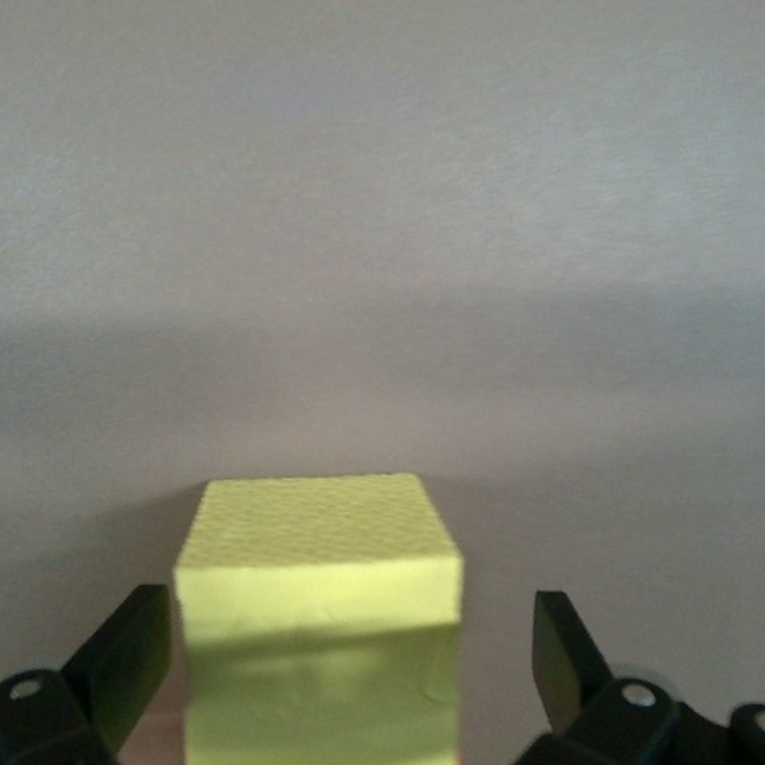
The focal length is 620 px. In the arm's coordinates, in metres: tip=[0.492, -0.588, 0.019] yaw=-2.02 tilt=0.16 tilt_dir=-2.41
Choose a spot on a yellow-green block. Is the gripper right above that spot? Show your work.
Yellow-green block: pixel (317, 585)
Going straight down, the gripper lands at: (353, 622)
Offset right in the image ≈ -0.009 m
Offset up in the image ≈ 0.027 m
Image right, in the arm's axes = (cos(yaw), sin(yaw)) = (cos(-2.02), sin(-2.02)) = (-0.434, -0.901)
Image up, in the arm's axes = (-sin(yaw), cos(yaw)) = (0.901, -0.434)
Move = offset right × image right + offset up × image up = -0.009 × (-0.434, -0.901) + 0.027 × (0.901, -0.434) = (0.028, -0.004) m
Goal = tip + move = (0.492, -0.588) + (0.028, -0.004) = (0.520, -0.592) m
Length of the move = √(0.028² + (-0.004)²) = 0.028 m
Lined up (within 0.02 m)? 0.028 ≥ 0.02, so no
